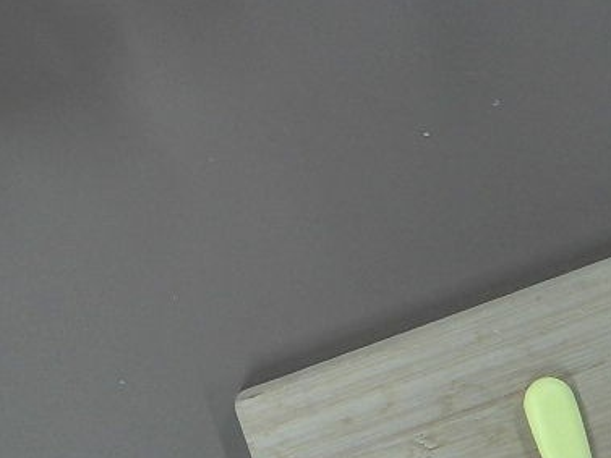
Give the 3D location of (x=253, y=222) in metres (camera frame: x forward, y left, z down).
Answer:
(0.356, 0.025, -0.003)

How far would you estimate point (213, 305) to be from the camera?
0.35 metres

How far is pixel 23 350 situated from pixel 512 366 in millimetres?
225

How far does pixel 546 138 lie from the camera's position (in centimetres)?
35.8

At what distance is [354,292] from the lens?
356 mm

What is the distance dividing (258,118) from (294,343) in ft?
0.35

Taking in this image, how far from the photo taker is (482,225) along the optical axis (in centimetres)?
35.7

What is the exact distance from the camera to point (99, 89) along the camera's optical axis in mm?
357

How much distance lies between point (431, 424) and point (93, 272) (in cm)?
17.0

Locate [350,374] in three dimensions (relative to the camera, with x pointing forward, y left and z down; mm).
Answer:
(341, -20, 65)

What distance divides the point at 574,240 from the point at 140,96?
21.7 cm

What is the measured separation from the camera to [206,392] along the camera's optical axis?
0.35 meters

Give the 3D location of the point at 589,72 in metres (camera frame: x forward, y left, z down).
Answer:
(0.359, -0.135, -0.075)

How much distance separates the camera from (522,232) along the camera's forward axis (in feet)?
1.17

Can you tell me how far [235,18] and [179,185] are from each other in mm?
85

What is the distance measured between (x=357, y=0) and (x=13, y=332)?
0.747 feet

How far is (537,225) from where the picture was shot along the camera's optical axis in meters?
0.36

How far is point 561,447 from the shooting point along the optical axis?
1.084ft
